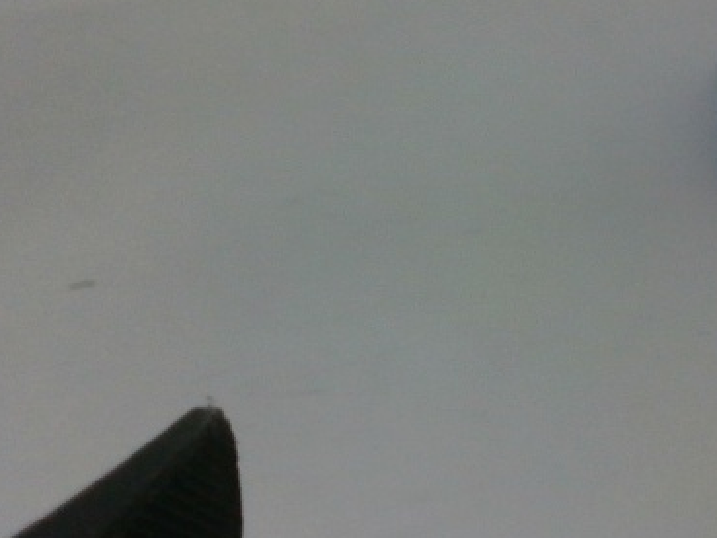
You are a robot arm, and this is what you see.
what's the real distance the surface at 123,443 to the surface at 680,236
Answer:
about 23.0 centimetres
How much distance separates the camera from the surface at 145,180?
Answer:
about 36.9 centimetres
Along the viewing direction, how far away is the surface at 293,273?
Answer:
about 35.3 centimetres
